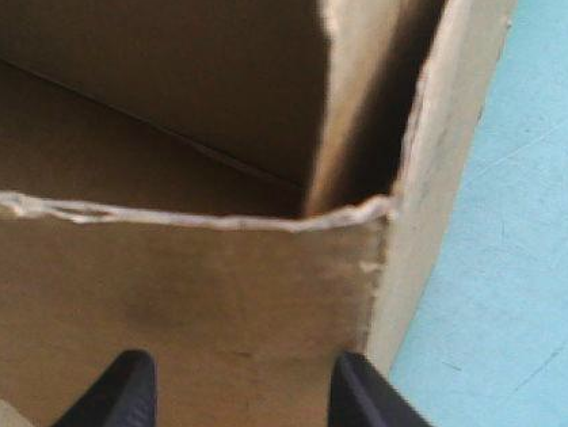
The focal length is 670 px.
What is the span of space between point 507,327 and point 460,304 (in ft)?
0.062

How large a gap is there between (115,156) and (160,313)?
0.191m

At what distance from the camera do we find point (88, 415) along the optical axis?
0.091m

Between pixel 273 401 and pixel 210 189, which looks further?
pixel 210 189

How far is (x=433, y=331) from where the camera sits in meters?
0.267

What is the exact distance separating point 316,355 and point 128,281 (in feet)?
0.129

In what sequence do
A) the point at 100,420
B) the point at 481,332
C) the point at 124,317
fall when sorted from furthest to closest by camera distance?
the point at 481,332 > the point at 124,317 > the point at 100,420

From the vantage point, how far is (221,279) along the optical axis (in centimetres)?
10.8

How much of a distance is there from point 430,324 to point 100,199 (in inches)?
5.81

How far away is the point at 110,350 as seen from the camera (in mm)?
145

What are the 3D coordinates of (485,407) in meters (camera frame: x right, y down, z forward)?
(0.073, 0.071, 0.252)

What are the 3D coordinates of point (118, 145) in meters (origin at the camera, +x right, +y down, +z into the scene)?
(-0.076, -0.031, 0.304)

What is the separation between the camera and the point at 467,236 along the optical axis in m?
0.289

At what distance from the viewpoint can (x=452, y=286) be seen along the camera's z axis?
27.7cm

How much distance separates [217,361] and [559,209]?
20.6 cm

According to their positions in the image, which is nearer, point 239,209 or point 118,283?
point 118,283

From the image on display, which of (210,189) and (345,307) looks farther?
(210,189)

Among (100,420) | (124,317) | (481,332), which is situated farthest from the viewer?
(481,332)

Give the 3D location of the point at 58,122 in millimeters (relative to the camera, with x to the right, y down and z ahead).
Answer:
(-106, -43, 312)

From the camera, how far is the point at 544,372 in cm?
25.8

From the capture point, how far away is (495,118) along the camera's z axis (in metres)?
0.320

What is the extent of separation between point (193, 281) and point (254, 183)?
18.4cm

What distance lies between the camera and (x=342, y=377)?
109 mm
